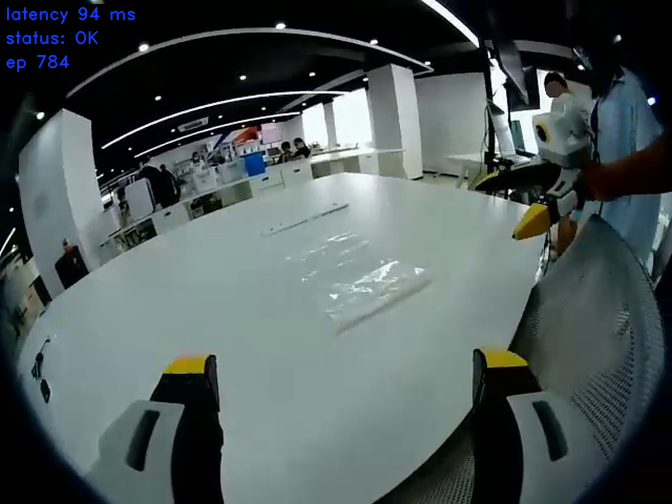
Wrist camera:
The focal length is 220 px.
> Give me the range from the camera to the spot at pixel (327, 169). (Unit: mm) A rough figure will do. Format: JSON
{"estimate_mm": 3277}
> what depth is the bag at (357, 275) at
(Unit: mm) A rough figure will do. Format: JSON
{"estimate_mm": 370}
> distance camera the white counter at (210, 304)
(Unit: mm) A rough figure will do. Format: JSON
{"estimate_mm": 335}
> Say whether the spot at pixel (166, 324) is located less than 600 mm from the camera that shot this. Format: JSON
{"estimate": true}
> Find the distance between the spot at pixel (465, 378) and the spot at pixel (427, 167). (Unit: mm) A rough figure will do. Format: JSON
{"estimate_mm": 5392}
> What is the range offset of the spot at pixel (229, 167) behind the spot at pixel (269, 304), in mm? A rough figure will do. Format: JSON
{"estimate_mm": 1931}
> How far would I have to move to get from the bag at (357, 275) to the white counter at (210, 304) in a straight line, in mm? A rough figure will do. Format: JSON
{"estimate_mm": 266}
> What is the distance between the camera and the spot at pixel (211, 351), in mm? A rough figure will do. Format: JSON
{"estimate_mm": 243}
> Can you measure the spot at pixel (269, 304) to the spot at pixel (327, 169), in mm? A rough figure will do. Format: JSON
{"estimate_mm": 3247}
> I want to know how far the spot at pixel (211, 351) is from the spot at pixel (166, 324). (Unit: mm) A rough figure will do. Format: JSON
{"estimate_mm": 145}
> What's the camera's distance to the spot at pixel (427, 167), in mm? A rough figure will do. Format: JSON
{"estimate_mm": 4742}
